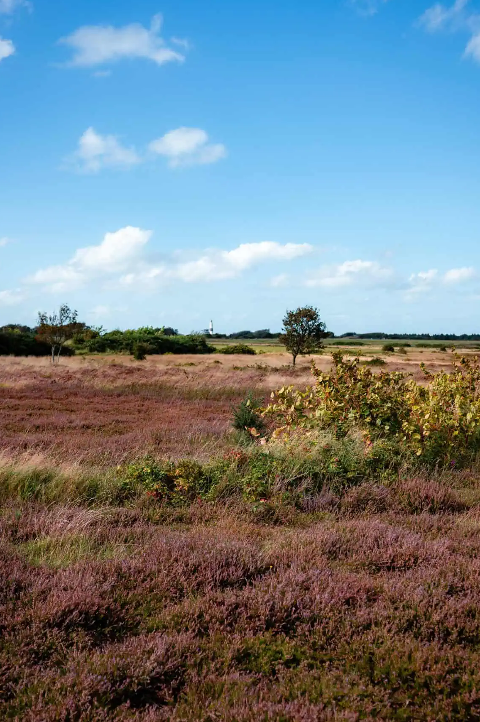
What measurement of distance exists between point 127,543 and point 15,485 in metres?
3.26

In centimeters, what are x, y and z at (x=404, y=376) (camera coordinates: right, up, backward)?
(364, -36, -1189)

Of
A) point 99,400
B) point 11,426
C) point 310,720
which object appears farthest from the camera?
point 99,400

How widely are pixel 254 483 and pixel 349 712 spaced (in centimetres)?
488

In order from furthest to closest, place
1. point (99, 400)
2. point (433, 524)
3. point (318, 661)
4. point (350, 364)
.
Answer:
point (99, 400)
point (350, 364)
point (433, 524)
point (318, 661)

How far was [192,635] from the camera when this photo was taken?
154 inches

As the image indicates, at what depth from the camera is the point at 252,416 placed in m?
13.7

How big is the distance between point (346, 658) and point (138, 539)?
2994mm

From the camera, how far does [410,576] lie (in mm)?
4870

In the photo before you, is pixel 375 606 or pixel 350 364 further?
pixel 350 364

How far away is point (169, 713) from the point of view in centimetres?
316

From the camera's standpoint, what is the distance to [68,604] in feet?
13.8

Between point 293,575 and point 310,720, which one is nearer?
point 310,720

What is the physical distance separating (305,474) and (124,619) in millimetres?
4648

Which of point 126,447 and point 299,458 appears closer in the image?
point 299,458

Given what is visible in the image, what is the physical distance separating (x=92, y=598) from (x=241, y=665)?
1364mm

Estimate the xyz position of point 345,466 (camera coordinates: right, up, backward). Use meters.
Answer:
(1.72, -1.73, -8.82)

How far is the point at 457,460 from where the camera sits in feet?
33.9

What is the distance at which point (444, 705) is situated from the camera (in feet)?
10.5

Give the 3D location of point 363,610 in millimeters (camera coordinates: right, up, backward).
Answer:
(964, -1948, -4219)

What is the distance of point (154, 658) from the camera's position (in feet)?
11.7

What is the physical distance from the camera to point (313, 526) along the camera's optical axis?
6.59 meters

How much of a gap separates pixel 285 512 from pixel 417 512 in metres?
1.79
